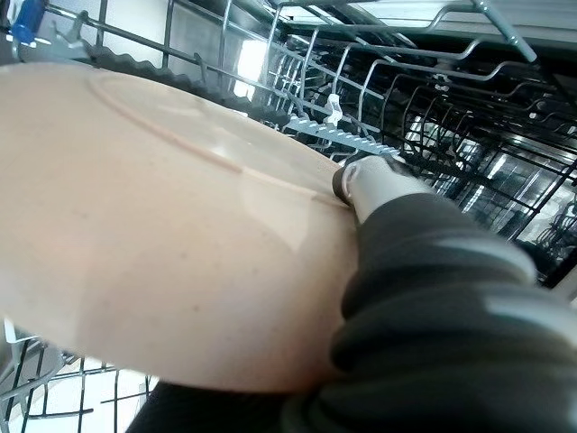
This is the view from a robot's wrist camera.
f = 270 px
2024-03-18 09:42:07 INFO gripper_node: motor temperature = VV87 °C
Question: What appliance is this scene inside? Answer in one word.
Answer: Dishwasher

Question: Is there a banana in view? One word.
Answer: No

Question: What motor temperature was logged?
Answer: VV87 °C

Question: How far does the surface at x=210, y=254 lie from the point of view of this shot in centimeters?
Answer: Its depth is about 6.4 cm.

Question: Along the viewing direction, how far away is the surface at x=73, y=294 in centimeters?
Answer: The camera is 5.7 cm from the surface at x=73, y=294.

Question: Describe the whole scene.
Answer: A pale beige, round dish fills much of the left side of the view, with a dark ribbed gripper part touching its edge on the right. Around them are the wire racks of a dishwasher, with bright light coming through in places.

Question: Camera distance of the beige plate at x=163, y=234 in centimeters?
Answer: Its depth is about 6.3 cm.

